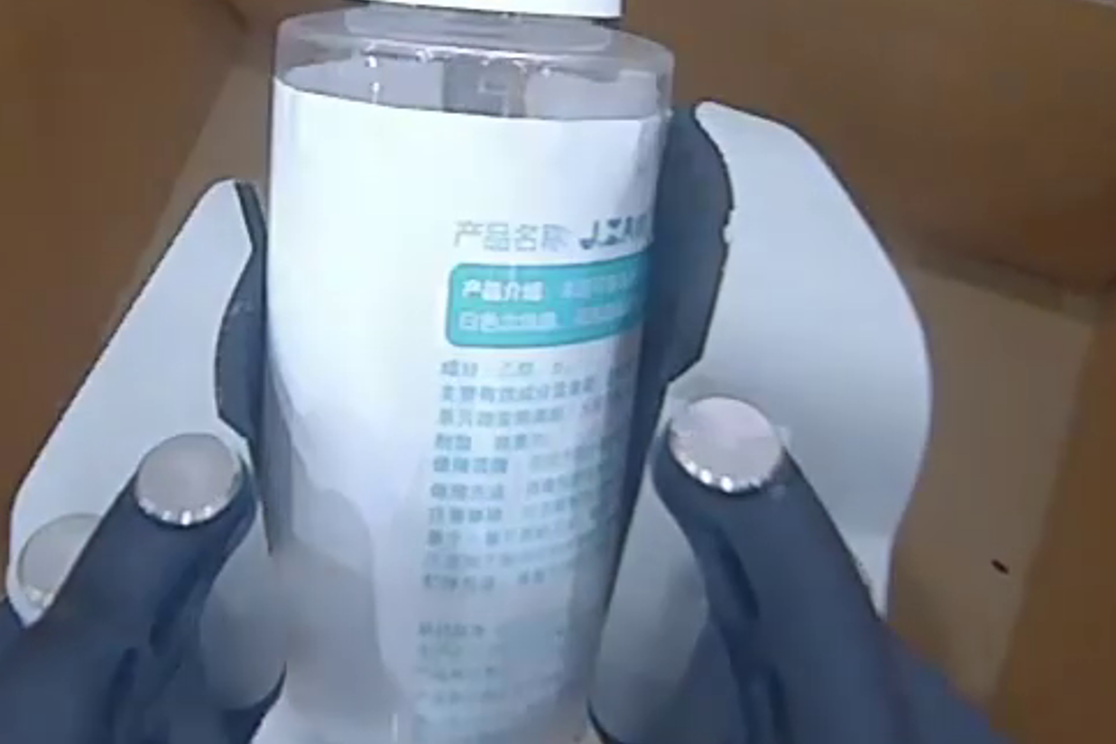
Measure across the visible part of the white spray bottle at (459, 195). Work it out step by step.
Actual span ≈ 3.7 cm
Edges: (269, 180), (651, 212)
Apparent span = sqrt((651 - 269)^2 + (212 - 180)^2) = 383 px
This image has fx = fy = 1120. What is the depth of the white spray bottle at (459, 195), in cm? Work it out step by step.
Distance from the camera = focal length * actual span / apparent span = 1120 * 3.7 / 383 = 10.8 cm
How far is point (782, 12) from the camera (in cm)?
23.4
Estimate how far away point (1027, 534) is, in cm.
30.0
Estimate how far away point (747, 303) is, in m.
0.10
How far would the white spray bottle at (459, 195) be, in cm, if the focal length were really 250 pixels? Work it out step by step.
Distance from the camera = focal length * actual span / apparent span = 250 * 3.7 / 383 = 2.4 cm
